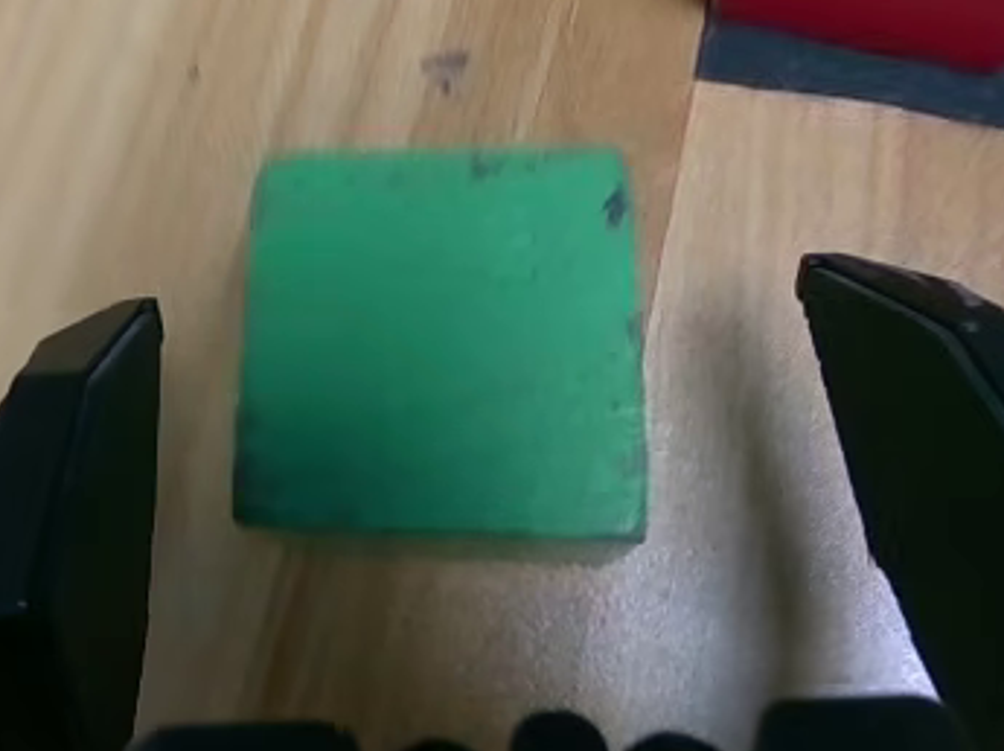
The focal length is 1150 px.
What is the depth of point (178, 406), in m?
0.16
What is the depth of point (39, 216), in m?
0.17
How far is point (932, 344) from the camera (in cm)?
9.6
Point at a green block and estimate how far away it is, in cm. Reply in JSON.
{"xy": [443, 307], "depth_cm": 11.9}
